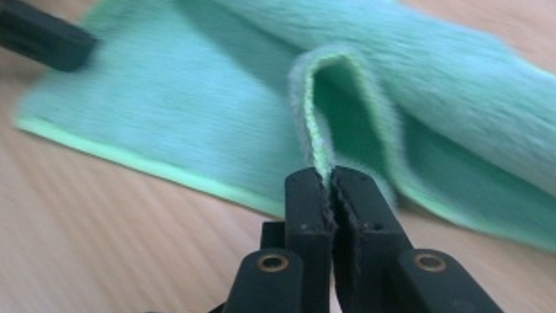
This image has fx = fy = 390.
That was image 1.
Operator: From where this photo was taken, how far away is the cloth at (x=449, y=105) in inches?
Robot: Roughly 5.6 inches.
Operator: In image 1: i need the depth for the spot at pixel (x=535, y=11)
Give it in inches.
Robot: Roughly 8.4 inches.
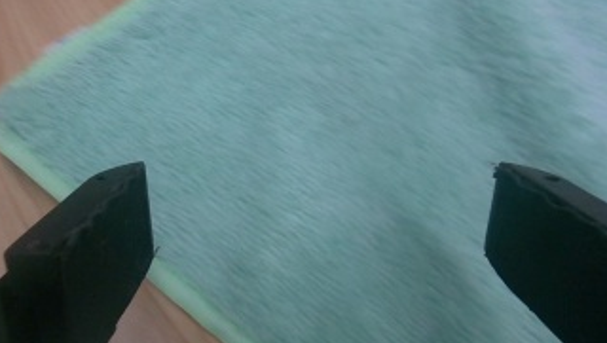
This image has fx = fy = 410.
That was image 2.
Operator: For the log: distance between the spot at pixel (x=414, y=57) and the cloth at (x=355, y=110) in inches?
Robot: Roughly 1.3 inches.
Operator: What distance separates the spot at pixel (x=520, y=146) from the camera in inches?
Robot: Roughly 5.6 inches.
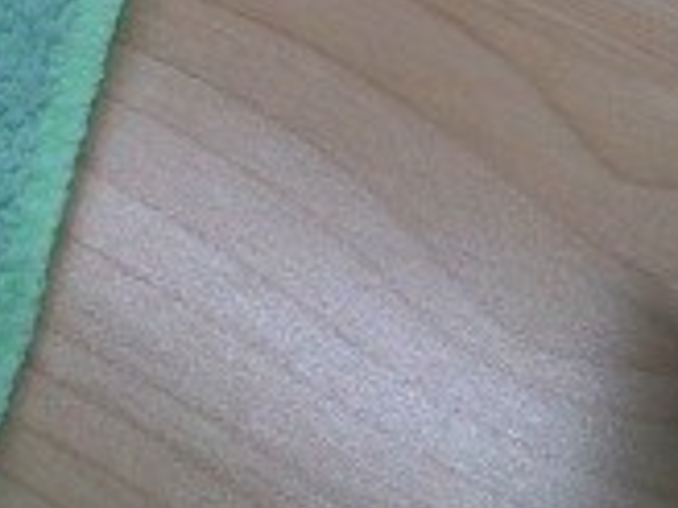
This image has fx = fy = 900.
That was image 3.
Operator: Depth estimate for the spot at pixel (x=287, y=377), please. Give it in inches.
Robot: Roughly 4.0 inches.
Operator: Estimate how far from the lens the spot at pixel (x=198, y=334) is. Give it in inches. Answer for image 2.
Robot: Roughly 4.7 inches.
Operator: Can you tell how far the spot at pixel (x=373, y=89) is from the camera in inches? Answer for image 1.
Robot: Roughly 6.1 inches.
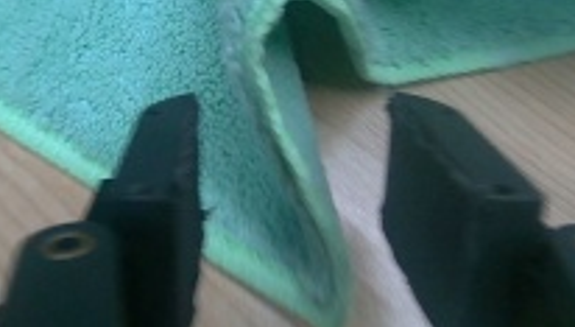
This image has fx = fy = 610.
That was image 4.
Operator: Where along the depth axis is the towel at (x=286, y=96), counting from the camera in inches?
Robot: Roughly 4.5 inches.
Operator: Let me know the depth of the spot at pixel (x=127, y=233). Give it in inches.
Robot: Roughly 2.9 inches.
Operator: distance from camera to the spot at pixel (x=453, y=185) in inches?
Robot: Roughly 3.1 inches.
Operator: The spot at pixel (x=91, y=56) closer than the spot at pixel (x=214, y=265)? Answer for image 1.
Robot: Nope.
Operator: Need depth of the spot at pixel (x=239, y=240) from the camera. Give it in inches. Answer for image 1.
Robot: Roughly 5.9 inches.
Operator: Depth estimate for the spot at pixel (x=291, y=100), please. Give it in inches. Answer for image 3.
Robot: Roughly 4.4 inches.
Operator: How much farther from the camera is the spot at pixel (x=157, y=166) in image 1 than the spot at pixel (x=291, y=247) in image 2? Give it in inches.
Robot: 1.5 inches.
